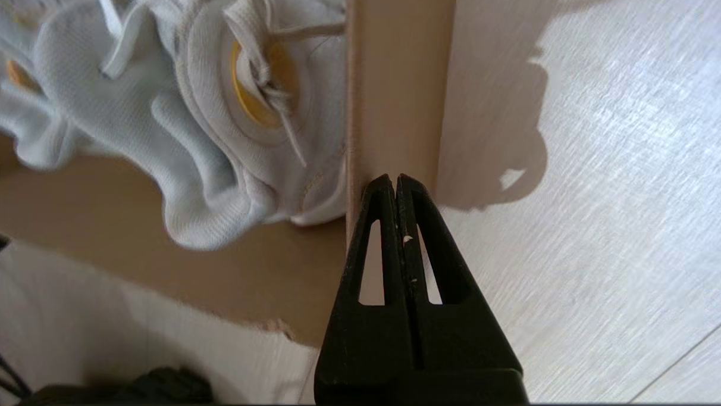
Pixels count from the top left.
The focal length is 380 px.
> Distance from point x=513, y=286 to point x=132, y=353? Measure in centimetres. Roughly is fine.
51
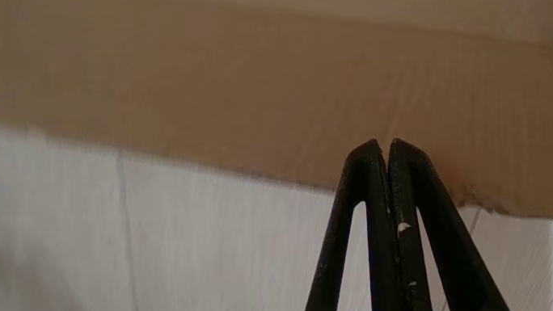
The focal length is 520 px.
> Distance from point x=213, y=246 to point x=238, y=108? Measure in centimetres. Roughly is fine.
16
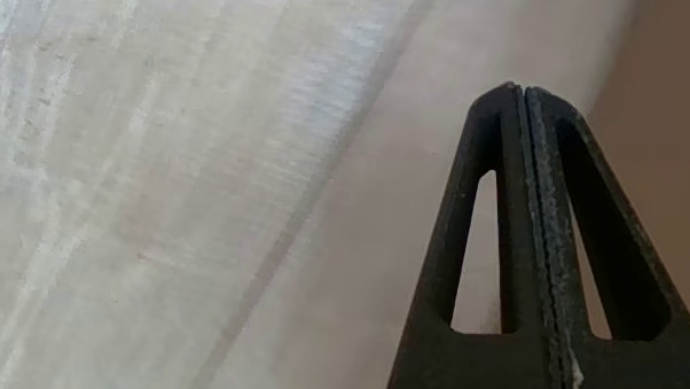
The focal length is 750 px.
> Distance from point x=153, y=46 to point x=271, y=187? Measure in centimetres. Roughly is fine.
4
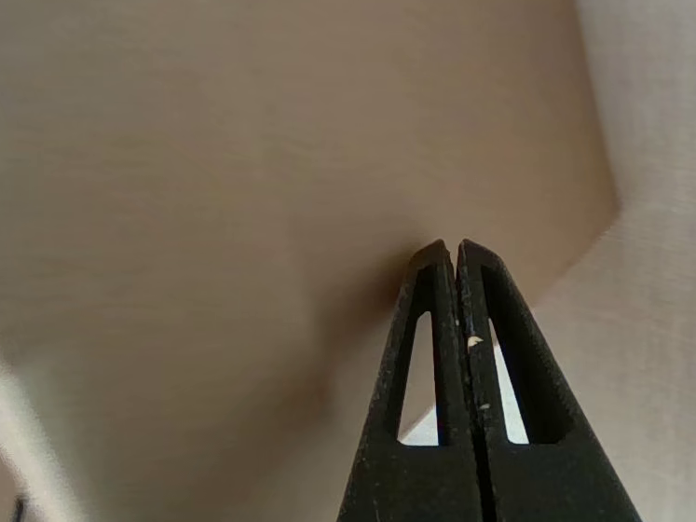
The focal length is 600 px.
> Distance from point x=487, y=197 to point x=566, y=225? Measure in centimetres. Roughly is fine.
4
